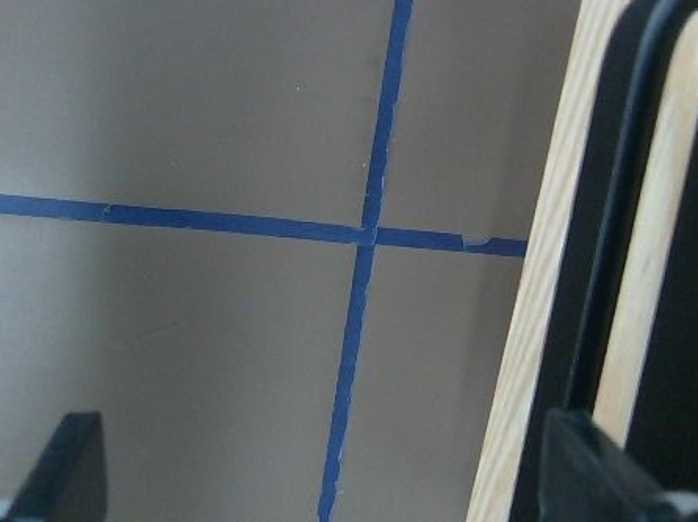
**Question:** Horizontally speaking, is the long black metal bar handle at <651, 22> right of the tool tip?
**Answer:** yes

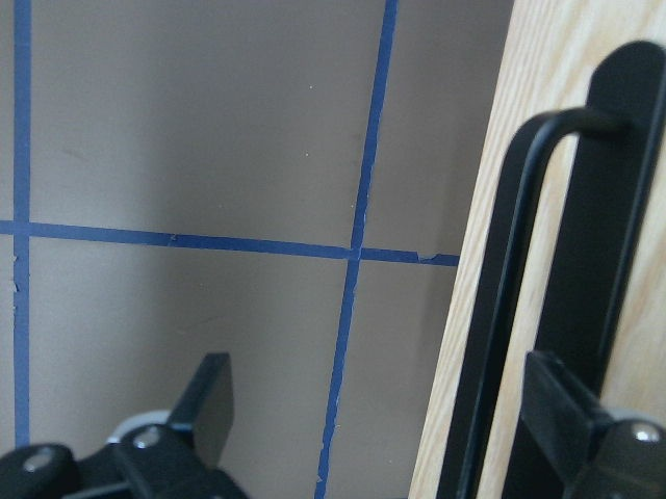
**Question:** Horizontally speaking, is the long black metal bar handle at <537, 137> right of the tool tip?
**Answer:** yes

